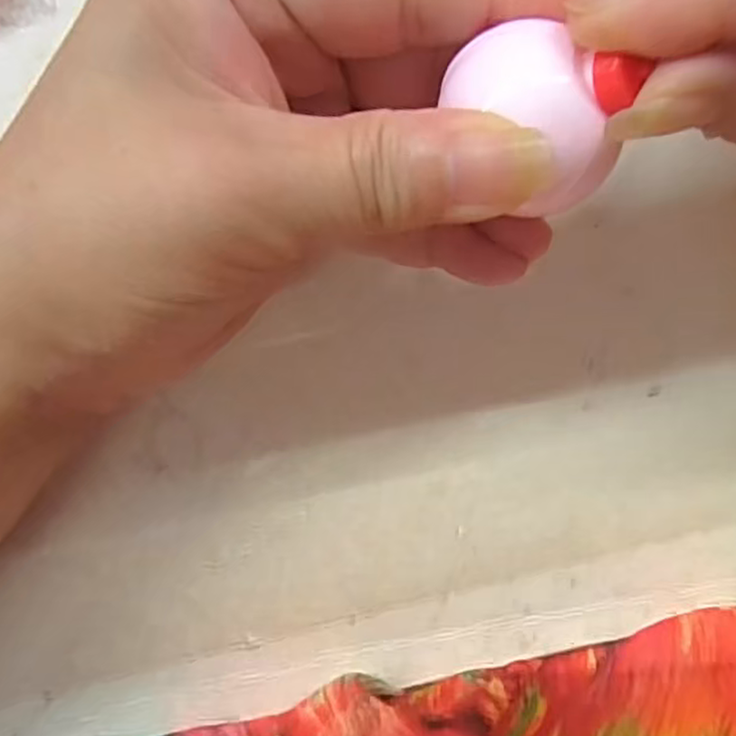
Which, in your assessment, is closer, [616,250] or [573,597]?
[616,250]

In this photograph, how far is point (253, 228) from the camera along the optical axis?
0.11 meters

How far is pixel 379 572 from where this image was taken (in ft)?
0.65

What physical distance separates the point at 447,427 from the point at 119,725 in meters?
0.12

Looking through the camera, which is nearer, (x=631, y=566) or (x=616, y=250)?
(x=616, y=250)

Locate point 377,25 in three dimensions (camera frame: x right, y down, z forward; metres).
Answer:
(0.002, -0.061, 0.117)

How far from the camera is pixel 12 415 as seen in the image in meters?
0.13

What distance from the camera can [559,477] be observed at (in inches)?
7.49

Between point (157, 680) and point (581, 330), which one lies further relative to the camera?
point (157, 680)

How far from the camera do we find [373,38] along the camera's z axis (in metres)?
0.12

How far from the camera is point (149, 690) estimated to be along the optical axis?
0.21 m

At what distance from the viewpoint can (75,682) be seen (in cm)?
21.1

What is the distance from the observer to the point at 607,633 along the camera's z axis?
20.2 cm

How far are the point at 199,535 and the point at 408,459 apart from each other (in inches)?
2.38

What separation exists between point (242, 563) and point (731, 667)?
0.13 metres

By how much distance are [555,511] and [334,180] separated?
123 millimetres

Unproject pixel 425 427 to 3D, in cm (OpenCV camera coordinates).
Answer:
(1.7, 1.6, 19.1)

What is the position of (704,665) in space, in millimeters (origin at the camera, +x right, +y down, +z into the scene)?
(86, 76, 175)

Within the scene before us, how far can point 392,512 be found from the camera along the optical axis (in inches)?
7.63

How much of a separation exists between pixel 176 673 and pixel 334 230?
0.15 metres

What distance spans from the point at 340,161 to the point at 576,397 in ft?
0.35
